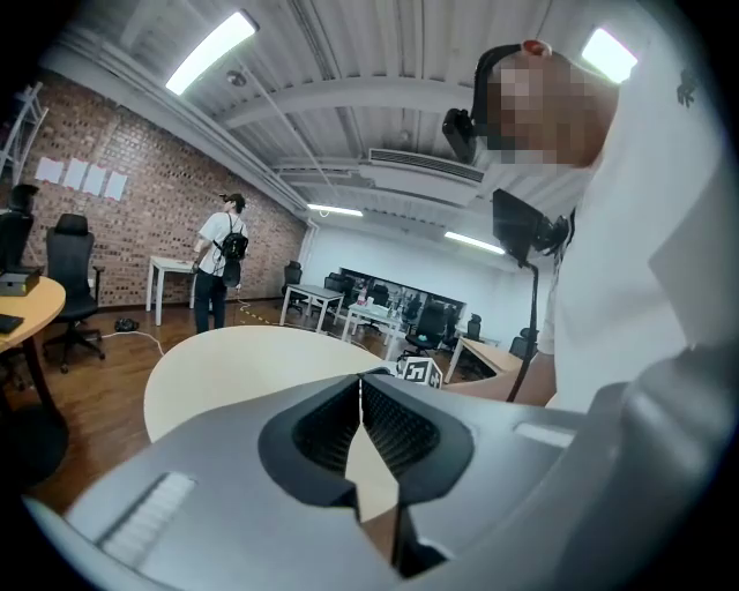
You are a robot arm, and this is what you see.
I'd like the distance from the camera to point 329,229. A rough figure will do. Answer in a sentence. From where the picture was taken, point 329,229 is about 366 centimeters away.
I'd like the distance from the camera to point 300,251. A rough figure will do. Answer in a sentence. From where the picture was taken, point 300,251 is about 385 centimeters away.
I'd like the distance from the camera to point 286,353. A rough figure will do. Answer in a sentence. From where the picture was taken, point 286,353 is about 67 centimeters away.
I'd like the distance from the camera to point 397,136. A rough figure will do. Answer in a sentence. From where the picture was taken, point 397,136 is about 132 centimeters away.
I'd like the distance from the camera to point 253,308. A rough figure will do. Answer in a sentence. From where the picture was taken, point 253,308 is about 261 centimeters away.
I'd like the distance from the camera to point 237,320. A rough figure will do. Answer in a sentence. From where the picture was taken, point 237,320 is about 205 centimeters away.
